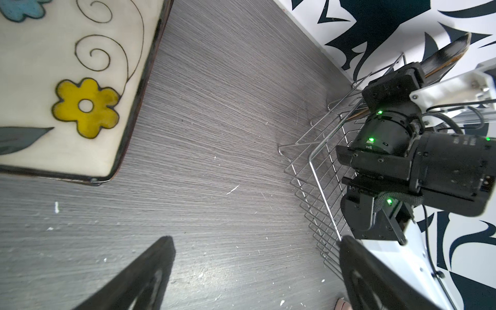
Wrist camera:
In the end effector's own frame, reaching the square flowered plate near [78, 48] takes a move of 16.0 cm left, 9.3 cm up and 12.1 cm forward.
